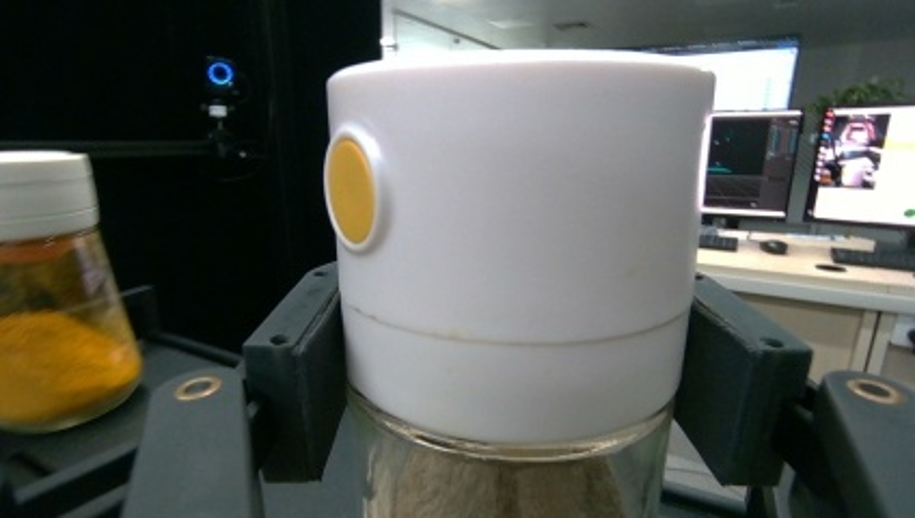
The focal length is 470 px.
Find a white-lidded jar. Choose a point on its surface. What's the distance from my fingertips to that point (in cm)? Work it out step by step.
Where the fingertips would meet: pixel (494, 286), depth: about 11.2 cm
White-lidded jar: pixel (519, 247), depth: about 5.6 cm
Ahead = object depth - fingertip depth = 5.6 - 11.2 = -5.6 cm
Right of the fingertips: about -0.1 cm
Down from the fingertips: about -0.8 cm
Straight-line distance = sqrt(ahead^2 + right^2 + down^2) = sqrt((-5.6)^2 + (-0.1)^2 + (-0.8)^2) = 5.7 cm
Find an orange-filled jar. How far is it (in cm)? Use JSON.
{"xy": [59, 314], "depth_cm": 19.9}
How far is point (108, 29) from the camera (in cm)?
94.6
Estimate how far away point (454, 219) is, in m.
0.057
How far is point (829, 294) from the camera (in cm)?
104.6
